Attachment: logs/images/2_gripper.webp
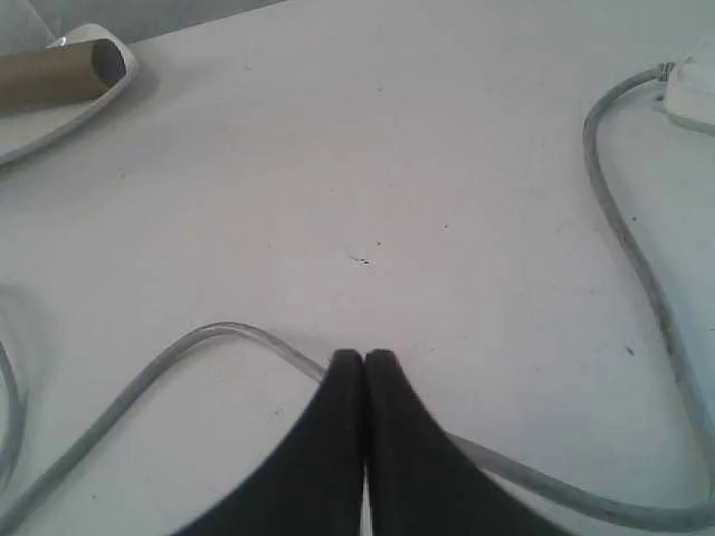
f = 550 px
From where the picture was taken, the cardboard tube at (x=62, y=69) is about 53.0 cm away.
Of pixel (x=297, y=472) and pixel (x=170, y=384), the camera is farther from pixel (x=170, y=384).
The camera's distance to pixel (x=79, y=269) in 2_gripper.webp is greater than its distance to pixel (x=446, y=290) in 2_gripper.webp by 9.2 cm.
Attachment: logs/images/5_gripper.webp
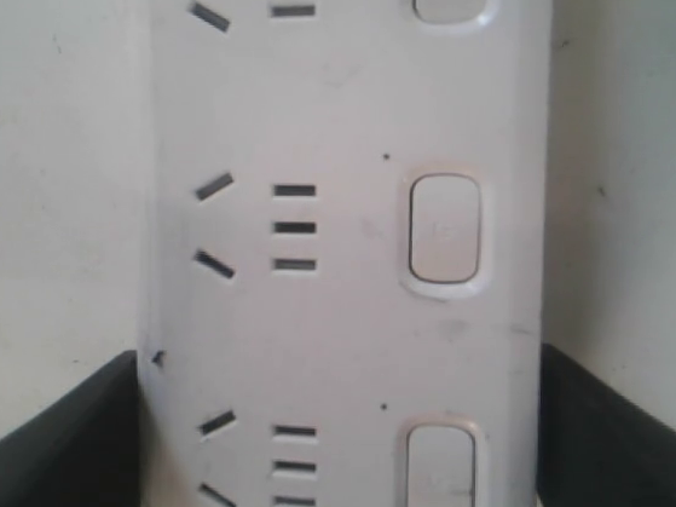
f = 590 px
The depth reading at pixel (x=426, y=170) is 9.2 cm.
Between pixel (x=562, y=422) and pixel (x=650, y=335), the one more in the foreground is pixel (x=562, y=422).
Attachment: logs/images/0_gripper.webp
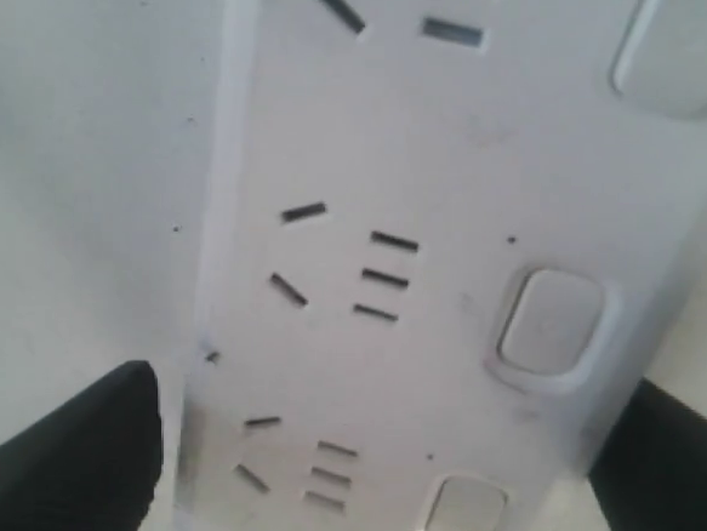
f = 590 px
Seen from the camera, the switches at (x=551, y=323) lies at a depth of 8.5 cm.
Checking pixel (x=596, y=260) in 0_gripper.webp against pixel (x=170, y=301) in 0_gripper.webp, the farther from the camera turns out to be pixel (x=170, y=301) in 0_gripper.webp.
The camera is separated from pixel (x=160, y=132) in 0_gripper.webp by 12.9 cm.
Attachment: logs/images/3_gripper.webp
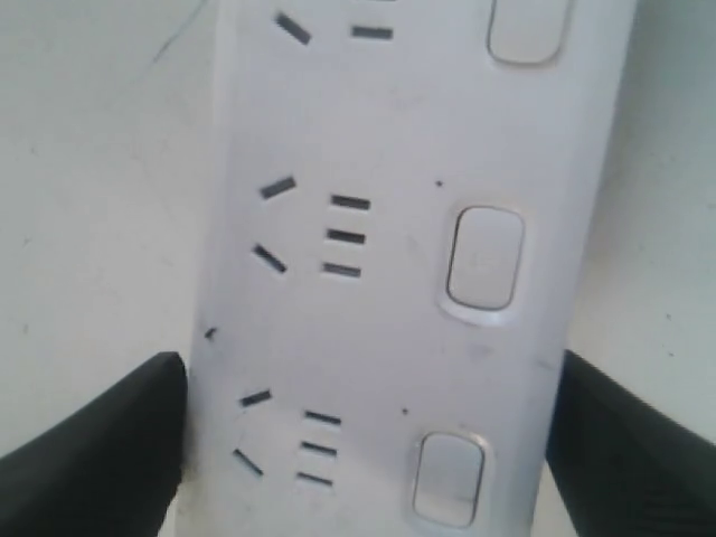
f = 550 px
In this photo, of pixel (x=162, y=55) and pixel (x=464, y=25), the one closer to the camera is pixel (x=464, y=25).
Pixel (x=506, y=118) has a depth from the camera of 7.9 cm.
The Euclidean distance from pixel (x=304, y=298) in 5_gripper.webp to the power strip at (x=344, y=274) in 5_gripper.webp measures 0.8 cm.
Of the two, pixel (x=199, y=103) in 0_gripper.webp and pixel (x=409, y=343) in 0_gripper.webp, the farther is pixel (x=199, y=103) in 0_gripper.webp.
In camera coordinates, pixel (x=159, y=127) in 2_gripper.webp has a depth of 50.3 cm.
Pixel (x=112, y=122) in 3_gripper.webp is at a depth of 16.7 cm.
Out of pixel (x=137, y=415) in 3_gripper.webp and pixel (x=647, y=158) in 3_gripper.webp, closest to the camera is pixel (x=137, y=415) in 3_gripper.webp.
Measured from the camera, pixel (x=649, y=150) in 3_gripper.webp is 13.8 cm away.
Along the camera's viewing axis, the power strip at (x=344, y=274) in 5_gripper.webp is 9.7 cm out.
